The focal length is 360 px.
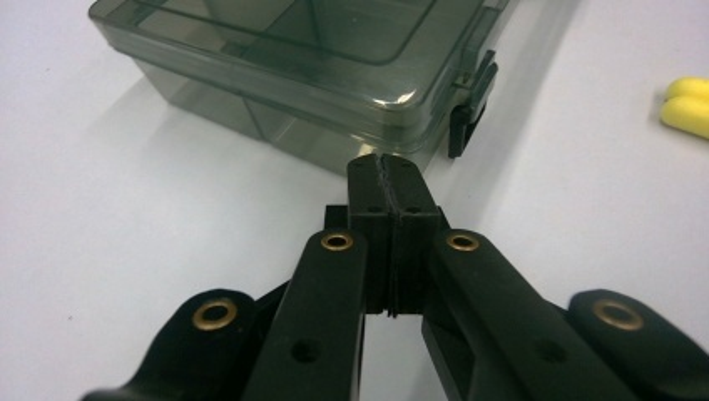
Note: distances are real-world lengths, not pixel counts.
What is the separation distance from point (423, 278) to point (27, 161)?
183 mm

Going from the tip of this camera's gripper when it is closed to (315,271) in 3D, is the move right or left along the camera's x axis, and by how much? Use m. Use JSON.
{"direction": "left", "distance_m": 0.017}

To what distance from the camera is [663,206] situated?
12.1cm

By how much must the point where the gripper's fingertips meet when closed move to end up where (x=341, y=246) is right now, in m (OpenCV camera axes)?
(-0.013, 0.003, -0.040)

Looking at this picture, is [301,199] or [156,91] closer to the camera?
[301,199]

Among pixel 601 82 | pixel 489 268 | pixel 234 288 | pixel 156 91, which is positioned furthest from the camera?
pixel 156 91

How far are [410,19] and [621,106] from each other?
95 mm

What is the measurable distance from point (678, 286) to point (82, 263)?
0.652 feet

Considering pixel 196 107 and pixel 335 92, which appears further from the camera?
pixel 196 107

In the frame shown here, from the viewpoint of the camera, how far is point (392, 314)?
86 mm

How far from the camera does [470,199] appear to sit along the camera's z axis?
12.9 centimetres

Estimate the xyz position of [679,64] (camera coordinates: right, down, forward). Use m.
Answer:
(0.137, -0.057, 0.151)

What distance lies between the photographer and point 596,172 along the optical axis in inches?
5.11

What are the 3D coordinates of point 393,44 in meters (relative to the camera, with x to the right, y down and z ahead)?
(0.012, -0.047, 0.110)

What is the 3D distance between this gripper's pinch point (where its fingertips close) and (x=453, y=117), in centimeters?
4.0

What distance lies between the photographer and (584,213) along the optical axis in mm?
123

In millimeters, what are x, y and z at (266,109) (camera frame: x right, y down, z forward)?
(-29, -31, 123)

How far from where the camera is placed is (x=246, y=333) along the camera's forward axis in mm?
55

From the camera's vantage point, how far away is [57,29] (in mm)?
211

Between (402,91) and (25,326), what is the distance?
0.145 metres

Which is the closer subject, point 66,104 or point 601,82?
point 601,82

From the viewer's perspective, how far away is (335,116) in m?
0.103

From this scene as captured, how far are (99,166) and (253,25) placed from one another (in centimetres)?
9.4

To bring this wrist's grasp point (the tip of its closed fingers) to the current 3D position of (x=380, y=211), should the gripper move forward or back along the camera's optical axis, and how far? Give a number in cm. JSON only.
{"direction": "back", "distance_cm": 3.3}

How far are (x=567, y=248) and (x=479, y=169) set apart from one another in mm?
40

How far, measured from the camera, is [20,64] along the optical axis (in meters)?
0.197

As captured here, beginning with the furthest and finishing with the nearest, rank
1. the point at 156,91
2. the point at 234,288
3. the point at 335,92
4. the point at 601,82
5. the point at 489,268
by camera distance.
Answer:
the point at 156,91
the point at 601,82
the point at 234,288
the point at 335,92
the point at 489,268
